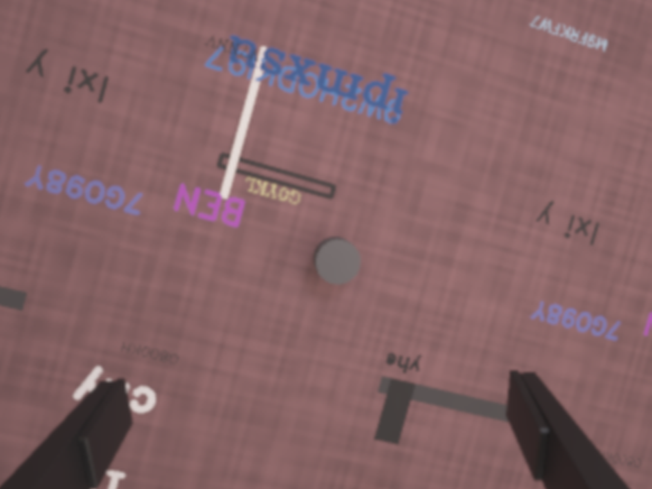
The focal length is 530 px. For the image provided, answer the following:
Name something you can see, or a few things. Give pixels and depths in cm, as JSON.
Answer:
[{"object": "cap", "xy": [336, 260], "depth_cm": 21.6}]

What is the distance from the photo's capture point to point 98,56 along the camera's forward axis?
0.684ft

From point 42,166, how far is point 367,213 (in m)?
0.133

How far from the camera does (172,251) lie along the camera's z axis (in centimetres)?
22.1

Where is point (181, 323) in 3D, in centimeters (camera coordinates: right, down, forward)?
(-6.0, 3.3, 22.5)

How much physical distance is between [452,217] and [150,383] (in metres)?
0.147

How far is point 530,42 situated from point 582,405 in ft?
0.555

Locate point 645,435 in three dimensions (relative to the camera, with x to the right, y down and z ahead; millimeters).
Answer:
(153, 91, 256)

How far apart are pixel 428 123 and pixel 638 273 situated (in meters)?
0.123

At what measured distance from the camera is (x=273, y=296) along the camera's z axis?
228 millimetres

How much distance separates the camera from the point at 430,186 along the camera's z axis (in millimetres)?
230

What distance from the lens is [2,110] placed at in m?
0.207

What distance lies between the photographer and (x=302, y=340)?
0.232m

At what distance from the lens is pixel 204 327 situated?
226mm

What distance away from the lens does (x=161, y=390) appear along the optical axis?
8.95 inches
